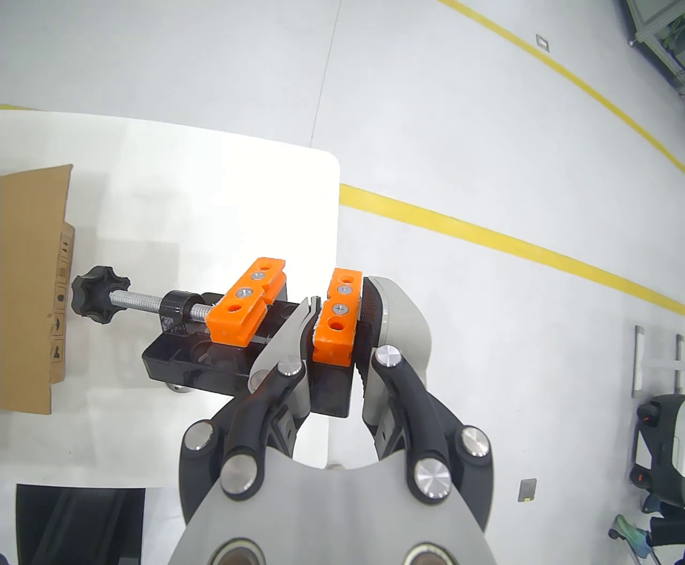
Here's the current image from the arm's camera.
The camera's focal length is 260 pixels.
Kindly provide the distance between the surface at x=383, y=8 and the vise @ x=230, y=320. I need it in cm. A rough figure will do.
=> About 216 cm apart.
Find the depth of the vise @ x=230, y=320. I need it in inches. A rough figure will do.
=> I'd estimate 4 in.
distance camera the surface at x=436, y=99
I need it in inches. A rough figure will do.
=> I'd say 56 in.
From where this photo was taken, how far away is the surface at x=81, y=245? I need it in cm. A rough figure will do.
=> It's 38 cm away.
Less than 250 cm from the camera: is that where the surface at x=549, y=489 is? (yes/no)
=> yes
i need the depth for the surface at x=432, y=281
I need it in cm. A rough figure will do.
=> It's about 121 cm away.
